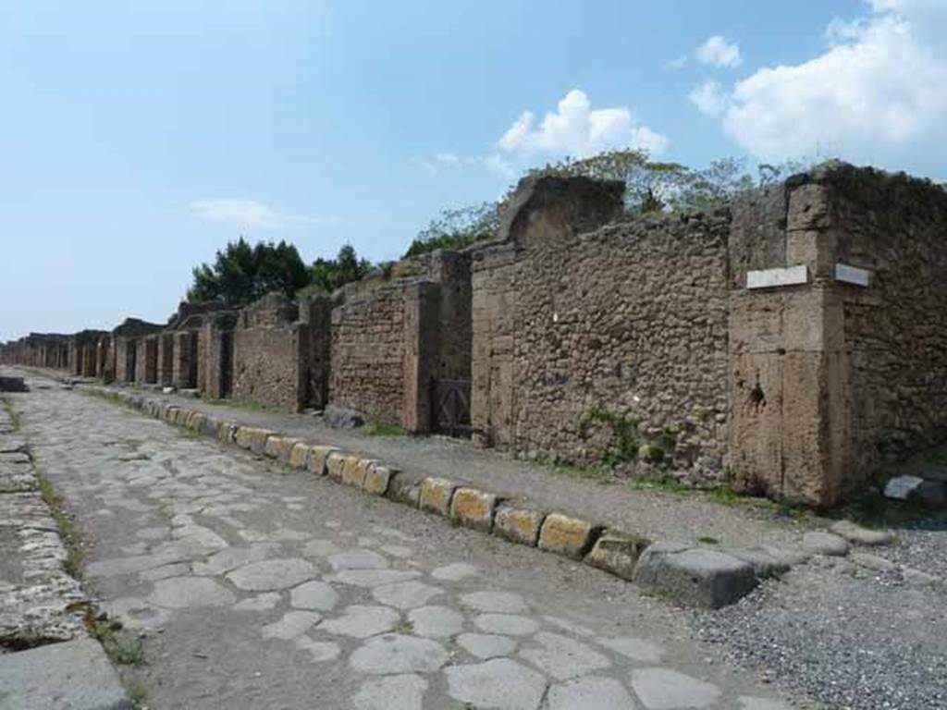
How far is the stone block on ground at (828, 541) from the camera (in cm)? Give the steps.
Opposite edges: (801, 539), (850, 548)
True size ≈ 32.7 cm
Size in pixels = √((850 − 801)² + (548 − 539)²) = 50 px
Focal length ≈ 730 px
Depth = focal length × true size ÷ size in pixels = 730 × 32.7 ÷ 50 = 477.4 cm
